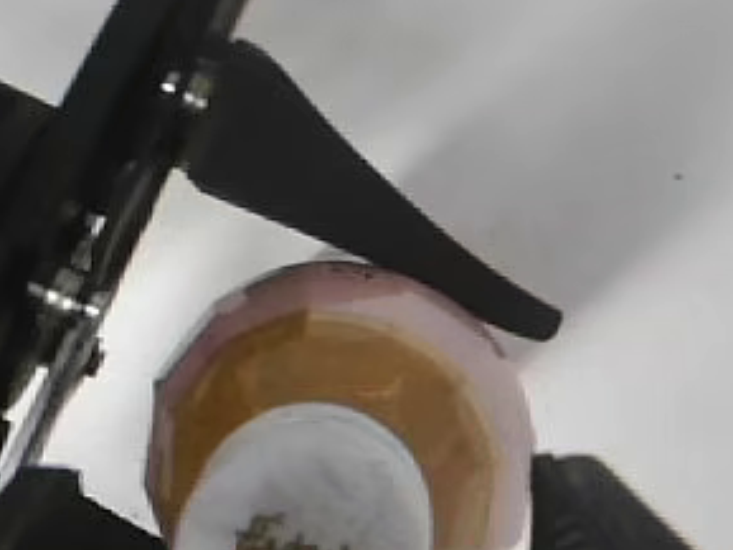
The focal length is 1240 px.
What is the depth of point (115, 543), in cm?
21.3
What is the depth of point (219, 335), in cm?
19.4
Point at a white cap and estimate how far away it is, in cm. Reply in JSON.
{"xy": [303, 530], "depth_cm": 14.1}
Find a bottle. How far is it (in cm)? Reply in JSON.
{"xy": [343, 424], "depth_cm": 15.0}
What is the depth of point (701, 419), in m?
0.355
